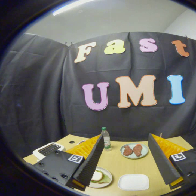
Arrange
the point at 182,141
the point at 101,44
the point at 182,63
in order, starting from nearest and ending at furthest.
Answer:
the point at 182,141
the point at 182,63
the point at 101,44

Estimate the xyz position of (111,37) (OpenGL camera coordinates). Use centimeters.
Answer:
(7.1, 78.9, -78.4)

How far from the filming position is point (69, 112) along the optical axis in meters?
1.015

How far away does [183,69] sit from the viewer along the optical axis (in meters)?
0.462

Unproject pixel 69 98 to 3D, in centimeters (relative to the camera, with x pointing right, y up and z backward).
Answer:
(-34.1, 0.1, -102.2)

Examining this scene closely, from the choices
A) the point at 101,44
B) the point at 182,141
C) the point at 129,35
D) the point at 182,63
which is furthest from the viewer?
the point at 101,44

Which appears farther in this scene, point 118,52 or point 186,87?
point 118,52

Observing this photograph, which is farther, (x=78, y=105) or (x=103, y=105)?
(x=78, y=105)

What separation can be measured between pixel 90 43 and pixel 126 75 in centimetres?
68.4

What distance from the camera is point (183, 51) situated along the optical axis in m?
0.432

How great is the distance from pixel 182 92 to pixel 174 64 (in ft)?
0.977

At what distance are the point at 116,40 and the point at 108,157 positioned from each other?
1169mm

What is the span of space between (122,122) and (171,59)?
810 millimetres

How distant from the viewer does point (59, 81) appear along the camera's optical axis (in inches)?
41.66

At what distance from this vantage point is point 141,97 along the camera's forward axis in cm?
66.1

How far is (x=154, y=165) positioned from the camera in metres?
0.281

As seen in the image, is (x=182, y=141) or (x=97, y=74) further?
(x=97, y=74)

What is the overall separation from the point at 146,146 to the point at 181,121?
1.326 feet

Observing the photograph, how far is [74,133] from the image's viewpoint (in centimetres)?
99.8

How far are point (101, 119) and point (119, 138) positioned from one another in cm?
27.7

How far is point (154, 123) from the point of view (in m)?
0.616

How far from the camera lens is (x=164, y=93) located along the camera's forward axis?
565mm

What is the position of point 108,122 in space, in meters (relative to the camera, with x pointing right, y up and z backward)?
(0.095, -0.259, -0.810)
